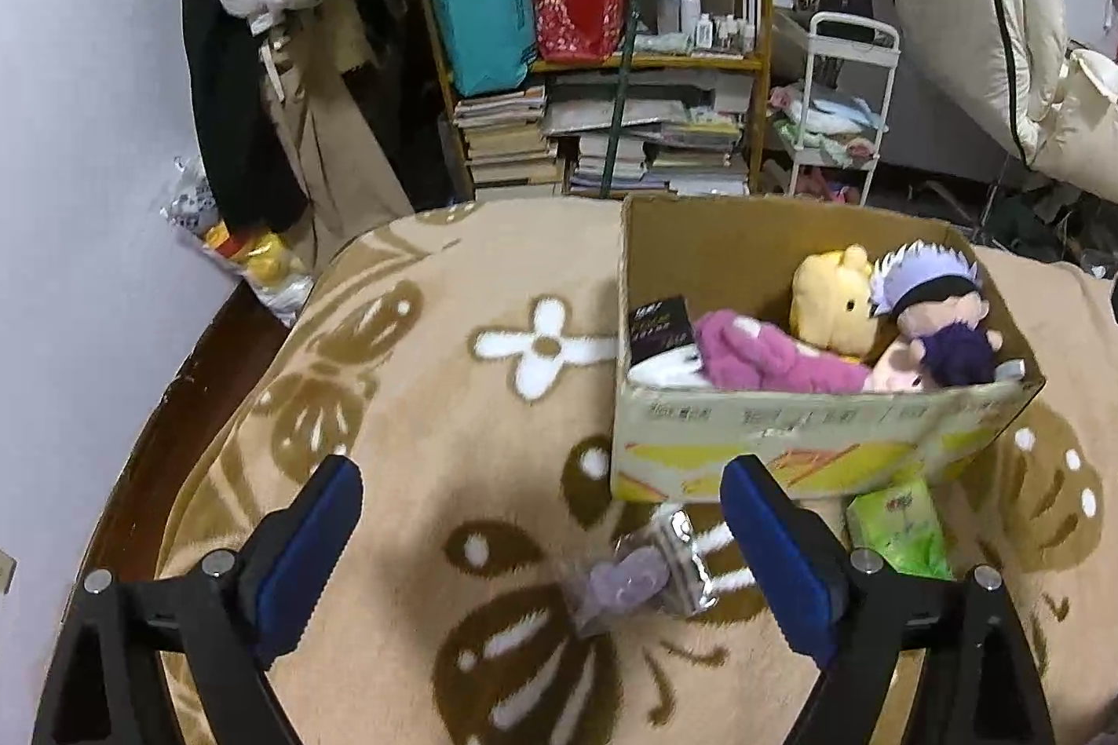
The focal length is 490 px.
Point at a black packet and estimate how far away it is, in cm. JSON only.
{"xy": [659, 326], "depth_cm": 29.0}
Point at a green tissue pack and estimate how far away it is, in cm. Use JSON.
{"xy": [899, 535], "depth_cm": 19.4}
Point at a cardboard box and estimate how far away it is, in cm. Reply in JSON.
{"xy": [809, 444], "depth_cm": 19.4}
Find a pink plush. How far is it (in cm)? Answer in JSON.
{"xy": [769, 358], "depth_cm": 24.6}
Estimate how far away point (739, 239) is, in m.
0.283
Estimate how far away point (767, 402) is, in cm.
17.0
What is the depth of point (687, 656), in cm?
20.2
